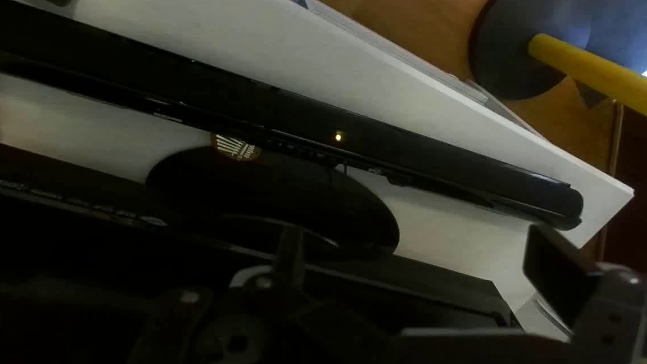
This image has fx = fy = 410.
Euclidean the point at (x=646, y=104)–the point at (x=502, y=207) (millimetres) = 415
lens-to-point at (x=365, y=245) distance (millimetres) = 686
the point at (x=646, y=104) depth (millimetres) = 756
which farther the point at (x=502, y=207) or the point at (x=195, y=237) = point at (x=502, y=207)
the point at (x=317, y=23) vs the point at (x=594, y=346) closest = point at (x=594, y=346)
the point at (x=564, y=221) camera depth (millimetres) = 633
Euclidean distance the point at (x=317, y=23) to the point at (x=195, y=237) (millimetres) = 303
